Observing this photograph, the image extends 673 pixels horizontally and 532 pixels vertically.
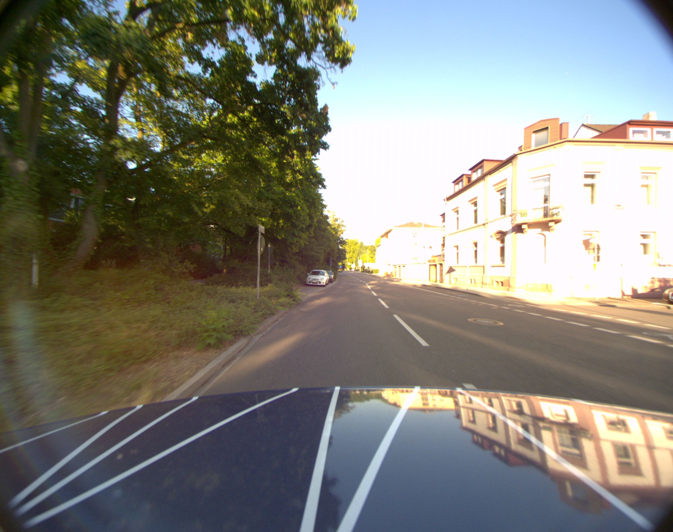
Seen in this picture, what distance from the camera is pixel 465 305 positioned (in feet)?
35.8

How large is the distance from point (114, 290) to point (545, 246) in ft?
70.2

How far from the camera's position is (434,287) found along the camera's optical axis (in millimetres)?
21660

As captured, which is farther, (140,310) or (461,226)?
(461,226)

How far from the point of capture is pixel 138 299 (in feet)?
20.2

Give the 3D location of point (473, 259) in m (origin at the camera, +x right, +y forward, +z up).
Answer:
(12.39, 21.59, 0.86)

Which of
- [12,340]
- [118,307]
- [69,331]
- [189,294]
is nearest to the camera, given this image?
[12,340]

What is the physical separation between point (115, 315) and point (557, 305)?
58.4 ft

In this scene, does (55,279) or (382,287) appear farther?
(382,287)

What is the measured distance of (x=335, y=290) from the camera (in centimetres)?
1890

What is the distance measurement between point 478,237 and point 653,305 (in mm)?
10215

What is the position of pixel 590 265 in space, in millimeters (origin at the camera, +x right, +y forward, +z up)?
(15632, 14638, 195)

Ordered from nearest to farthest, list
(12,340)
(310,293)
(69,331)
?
(12,340)
(69,331)
(310,293)

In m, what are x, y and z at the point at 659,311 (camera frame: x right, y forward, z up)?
(15.09, 11.11, -2.03)

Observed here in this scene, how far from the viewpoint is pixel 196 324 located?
202 inches

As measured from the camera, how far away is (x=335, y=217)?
6425 cm

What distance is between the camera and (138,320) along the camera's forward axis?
14.5 feet

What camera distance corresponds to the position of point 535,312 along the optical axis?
971 cm

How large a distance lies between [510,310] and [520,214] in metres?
9.22

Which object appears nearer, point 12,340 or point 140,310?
point 12,340

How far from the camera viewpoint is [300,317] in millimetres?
8119

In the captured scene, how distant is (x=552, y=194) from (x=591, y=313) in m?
8.47

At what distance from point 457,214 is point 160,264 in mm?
25702
